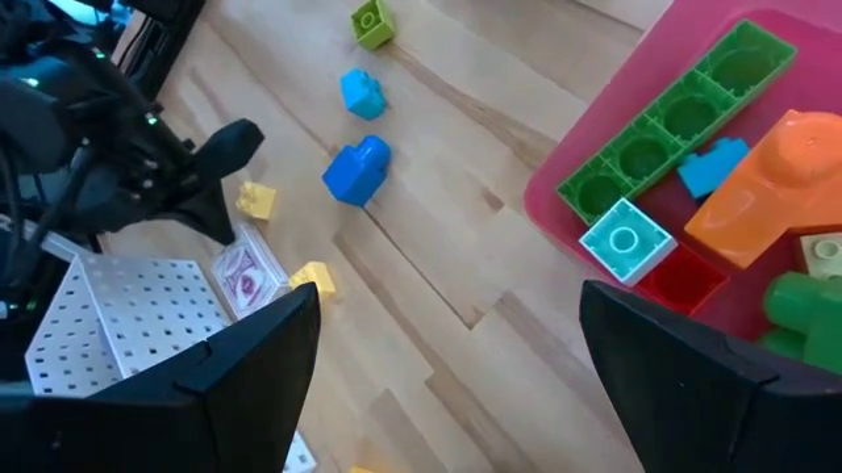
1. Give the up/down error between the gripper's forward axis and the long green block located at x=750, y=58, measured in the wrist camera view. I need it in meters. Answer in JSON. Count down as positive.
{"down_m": -0.064}
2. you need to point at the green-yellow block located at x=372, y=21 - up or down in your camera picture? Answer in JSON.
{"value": "up"}
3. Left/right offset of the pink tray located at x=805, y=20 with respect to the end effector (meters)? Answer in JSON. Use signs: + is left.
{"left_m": -0.202}
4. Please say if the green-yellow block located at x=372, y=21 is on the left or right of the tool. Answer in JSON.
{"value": "left"}
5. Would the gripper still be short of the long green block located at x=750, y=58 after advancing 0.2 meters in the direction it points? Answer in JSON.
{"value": false}
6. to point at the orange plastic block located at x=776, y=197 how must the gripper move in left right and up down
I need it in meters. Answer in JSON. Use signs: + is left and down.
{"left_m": -0.139, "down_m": -0.008}
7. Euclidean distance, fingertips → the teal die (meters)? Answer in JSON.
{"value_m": 0.143}
